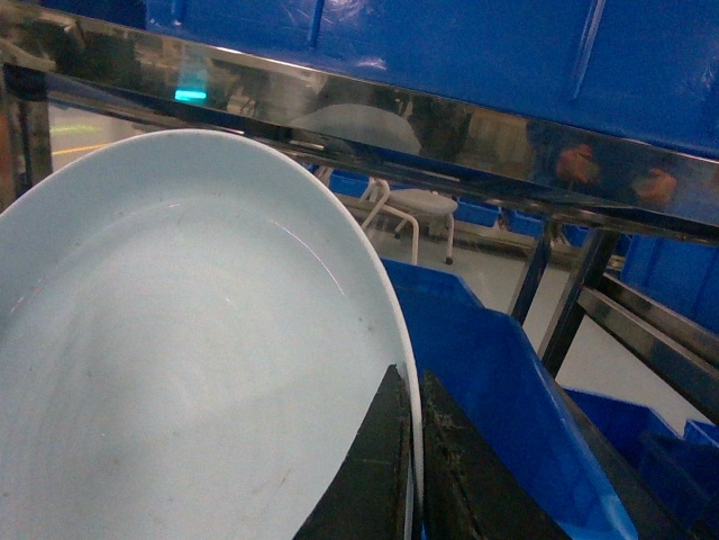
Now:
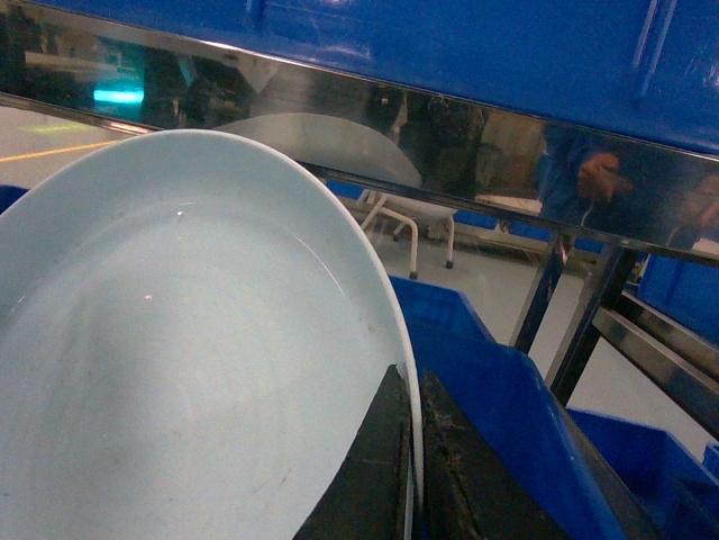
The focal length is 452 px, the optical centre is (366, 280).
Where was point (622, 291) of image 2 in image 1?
[604, 273]
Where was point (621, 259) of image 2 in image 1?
[602, 244]
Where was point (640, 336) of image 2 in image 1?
[622, 313]
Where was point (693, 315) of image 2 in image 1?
[667, 293]
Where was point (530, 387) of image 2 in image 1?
[517, 343]
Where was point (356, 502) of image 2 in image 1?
on the gripper
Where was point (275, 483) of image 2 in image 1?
moved
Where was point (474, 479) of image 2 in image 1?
on the gripper
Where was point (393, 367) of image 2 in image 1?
on the gripper
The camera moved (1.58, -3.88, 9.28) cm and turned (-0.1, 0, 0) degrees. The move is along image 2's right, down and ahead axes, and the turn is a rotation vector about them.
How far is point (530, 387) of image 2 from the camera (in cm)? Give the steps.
Match in image 1: (517, 343)
Lens distortion: small
With the camera's turn undone = (517, 343) rotated by (0.1, 0, 0) degrees = (517, 342)
Disparity in y = 342 - 387 = -45 px
Pixels from centre = 342 - 280 = 62 px
Depth = (focal length · move down - pixels from centre · move ahead) / disparity = (452 · (-3.88) - 62 · 9.28) / (-45) = (-1753.76 - 575.36) / (-45) = -2329.12 / (-45) = 51.8 cm
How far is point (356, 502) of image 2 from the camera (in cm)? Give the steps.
Match in image 1: it moves with the camera, so can't triangulate
Depth ≈ 6.3 cm
